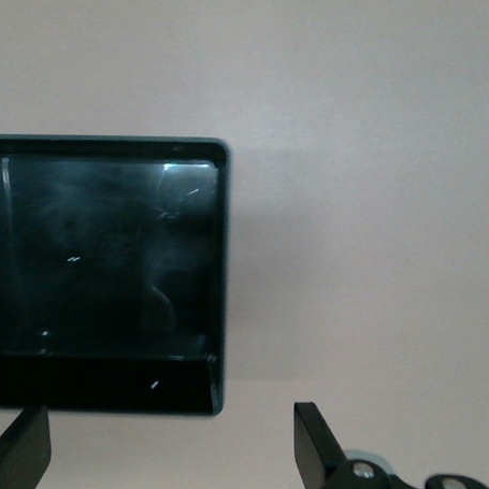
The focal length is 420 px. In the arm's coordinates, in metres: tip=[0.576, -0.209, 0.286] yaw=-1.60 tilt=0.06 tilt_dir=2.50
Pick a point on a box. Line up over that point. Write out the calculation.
Box: pixel (69, 259)
Where the gripper would land: (196, 270)
Gap right in the picture ≈ -0.136 m
Gap up in the picture ≈ 0.012 m
Picture right, in the arm's axes = (cos(yaw), sin(yaw)) = (cos(-1.60), sin(-1.60)) = (-0.029, -1.000)
Picture up, in the arm's axes = (-sin(yaw), cos(yaw)) = (1.000, -0.029)
Move = gap right × picture right + gap up × picture up = -0.136 × (-0.029, -1.000) + 0.012 × (1.000, -0.029) = (0.016, 0.136) m
Target = tip + move = (0.576, -0.209) + (0.016, 0.136) = (0.592, -0.073) m
Length of the move = √(0.016² + 0.136²) = 0.137 m
Lined up to begin with (within 0.02 m)? 0.137 ≥ 0.02, so no
